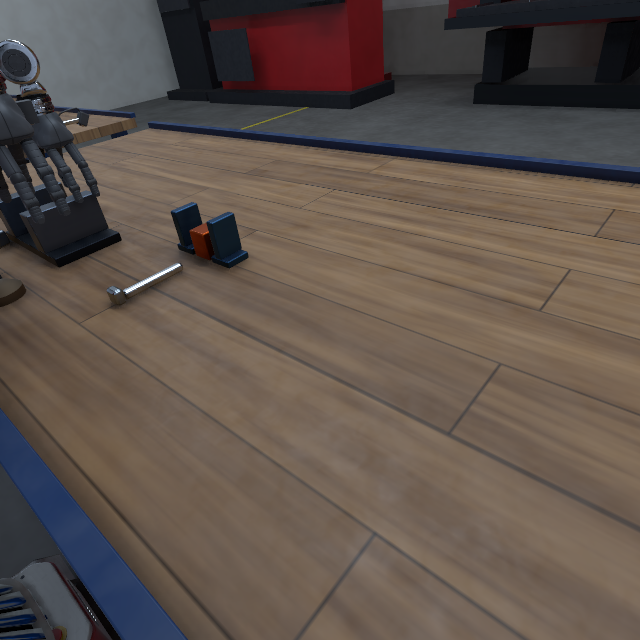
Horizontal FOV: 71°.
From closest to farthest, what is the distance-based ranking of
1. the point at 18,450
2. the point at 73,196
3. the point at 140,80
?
the point at 18,450 → the point at 73,196 → the point at 140,80

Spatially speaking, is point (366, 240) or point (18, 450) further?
point (366, 240)

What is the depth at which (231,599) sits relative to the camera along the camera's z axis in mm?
348

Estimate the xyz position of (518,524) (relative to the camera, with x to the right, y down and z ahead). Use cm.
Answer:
(16.6, 17.1, 37.2)

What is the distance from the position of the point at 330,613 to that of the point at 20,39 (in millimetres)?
9689

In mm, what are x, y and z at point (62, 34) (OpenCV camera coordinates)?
(-4411, -4890, 7626)

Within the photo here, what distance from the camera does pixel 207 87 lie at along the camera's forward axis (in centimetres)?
827.5

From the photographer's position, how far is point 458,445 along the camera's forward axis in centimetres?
44.2

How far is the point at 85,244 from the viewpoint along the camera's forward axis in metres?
0.918

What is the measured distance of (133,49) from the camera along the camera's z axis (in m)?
8.551

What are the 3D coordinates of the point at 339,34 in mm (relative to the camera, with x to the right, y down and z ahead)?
(260, -3804, 5932)

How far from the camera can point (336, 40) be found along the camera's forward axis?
600.3 cm

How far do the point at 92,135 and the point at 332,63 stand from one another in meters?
4.879

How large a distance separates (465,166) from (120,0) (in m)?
9.742

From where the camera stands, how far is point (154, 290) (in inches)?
30.25

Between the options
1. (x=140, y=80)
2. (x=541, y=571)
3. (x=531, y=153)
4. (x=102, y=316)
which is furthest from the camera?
(x=140, y=80)

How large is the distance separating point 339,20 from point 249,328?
6522mm

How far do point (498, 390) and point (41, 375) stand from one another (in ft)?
1.934

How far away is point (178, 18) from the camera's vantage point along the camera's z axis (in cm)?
786.7

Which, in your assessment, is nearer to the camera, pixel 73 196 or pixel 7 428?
pixel 7 428

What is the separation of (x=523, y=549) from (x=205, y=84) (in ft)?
30.889

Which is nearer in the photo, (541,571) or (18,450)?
(541,571)

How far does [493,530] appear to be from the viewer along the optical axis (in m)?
0.370
